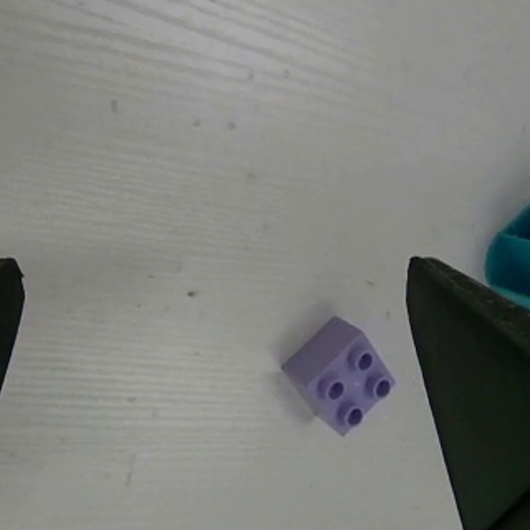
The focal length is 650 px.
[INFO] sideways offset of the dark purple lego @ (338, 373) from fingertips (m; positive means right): 0.046
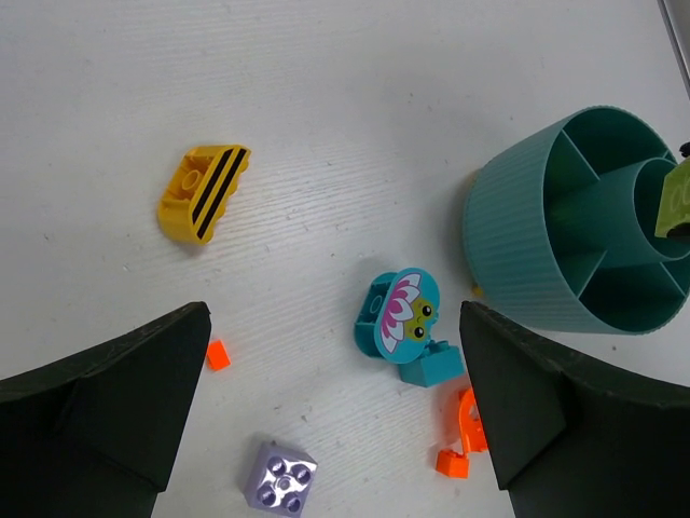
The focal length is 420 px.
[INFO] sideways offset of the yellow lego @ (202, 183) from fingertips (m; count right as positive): -0.072
